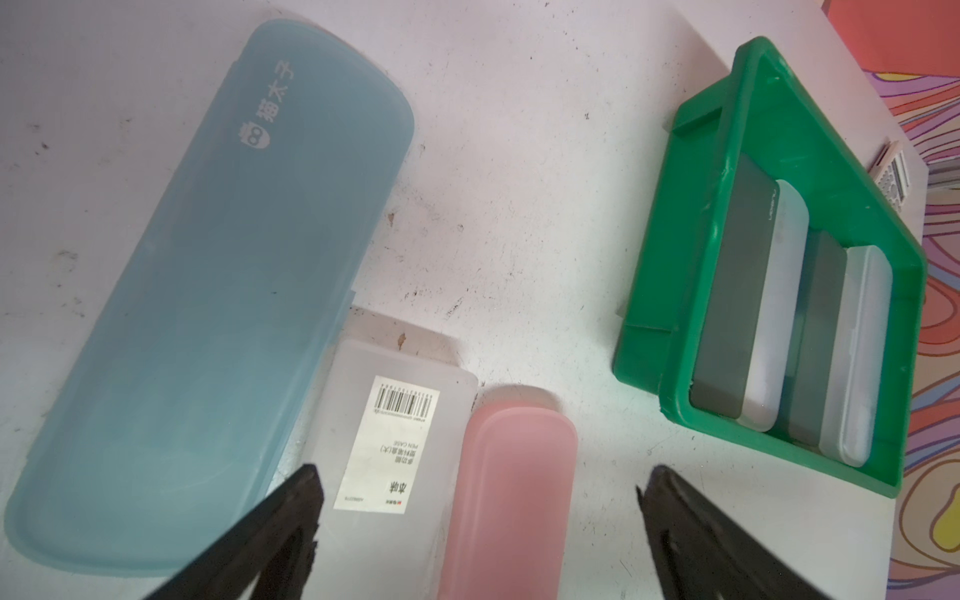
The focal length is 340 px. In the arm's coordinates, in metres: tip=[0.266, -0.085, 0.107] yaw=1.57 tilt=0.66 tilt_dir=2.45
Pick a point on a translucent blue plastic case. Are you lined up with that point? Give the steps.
Translucent blue plastic case: at (209, 311)
Going straight down, the gripper lands at: (413, 411)
Error right in the image ≈ -0.080 m
Error up in the image ≈ 0.045 m
Image right, in the arm's axes = (cos(yaw), sin(yaw)) = (cos(1.57), sin(1.57)) = (0.001, 1.000)
Image up, in the arm's axes = (-sin(yaw), cos(yaw)) = (-1.000, 0.001)
Move = error right * image right + error up * image up = -0.080 * (0.001, 1.000) + 0.045 * (-1.000, 0.001) = (-0.045, -0.080) m
Goal = tip + move = (0.266, -0.085) + (-0.045, -0.080) = (0.221, -0.165) m
Length of the move = sqrt((-0.045)^2 + (-0.080)^2) = 0.092 m
Lined up (within 0.02 m)? 0.092 >= 0.02, so no
